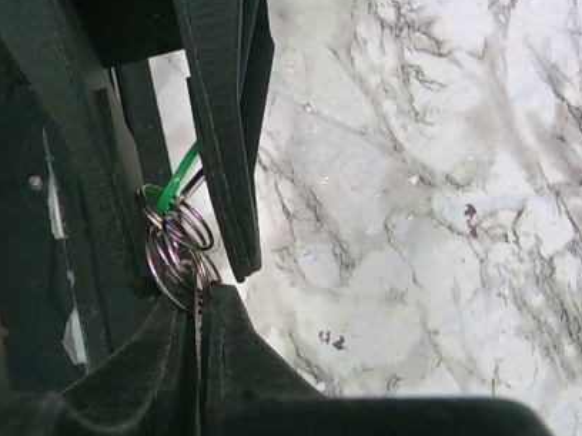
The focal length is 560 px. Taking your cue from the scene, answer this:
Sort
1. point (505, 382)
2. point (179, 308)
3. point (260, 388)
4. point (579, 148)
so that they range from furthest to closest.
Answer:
point (579, 148)
point (505, 382)
point (179, 308)
point (260, 388)

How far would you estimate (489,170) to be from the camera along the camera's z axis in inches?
16.86

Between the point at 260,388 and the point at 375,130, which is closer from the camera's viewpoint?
the point at 260,388

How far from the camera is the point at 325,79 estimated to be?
0.439 meters

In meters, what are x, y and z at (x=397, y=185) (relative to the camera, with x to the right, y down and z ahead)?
(0.078, -0.024, 0.426)

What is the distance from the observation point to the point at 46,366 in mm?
404

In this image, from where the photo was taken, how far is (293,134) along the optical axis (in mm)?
433

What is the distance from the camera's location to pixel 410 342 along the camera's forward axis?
40.9 centimetres

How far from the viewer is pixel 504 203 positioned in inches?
16.70

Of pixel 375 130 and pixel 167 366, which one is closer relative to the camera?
pixel 167 366

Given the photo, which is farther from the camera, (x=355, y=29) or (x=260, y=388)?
(x=355, y=29)

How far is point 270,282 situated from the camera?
41.5 centimetres

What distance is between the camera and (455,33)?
1.459 ft

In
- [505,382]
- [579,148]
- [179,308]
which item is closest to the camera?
[179,308]

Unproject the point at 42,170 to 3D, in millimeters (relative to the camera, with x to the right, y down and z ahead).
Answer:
(-198, -38, 427)

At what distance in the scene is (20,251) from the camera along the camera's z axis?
0.418 meters

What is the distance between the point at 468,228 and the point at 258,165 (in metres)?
0.160

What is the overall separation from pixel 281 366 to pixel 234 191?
0.050 m

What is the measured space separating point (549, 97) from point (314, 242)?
0.206 metres

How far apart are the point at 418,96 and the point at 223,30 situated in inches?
13.45

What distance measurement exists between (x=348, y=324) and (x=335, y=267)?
42 millimetres

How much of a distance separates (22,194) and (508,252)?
371 millimetres

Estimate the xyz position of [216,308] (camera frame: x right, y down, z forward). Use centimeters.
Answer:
(-1.6, 1.9, 11.9)
